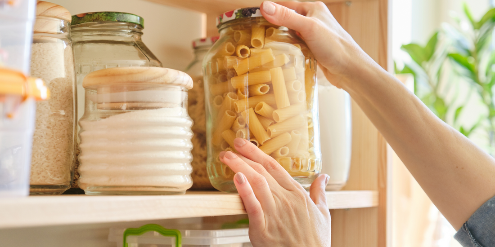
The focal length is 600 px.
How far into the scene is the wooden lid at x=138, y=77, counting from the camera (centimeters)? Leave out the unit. 60.1
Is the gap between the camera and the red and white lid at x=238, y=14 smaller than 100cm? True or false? true
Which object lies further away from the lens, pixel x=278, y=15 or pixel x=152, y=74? pixel x=278, y=15
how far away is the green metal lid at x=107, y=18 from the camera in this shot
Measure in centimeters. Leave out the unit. 69.3
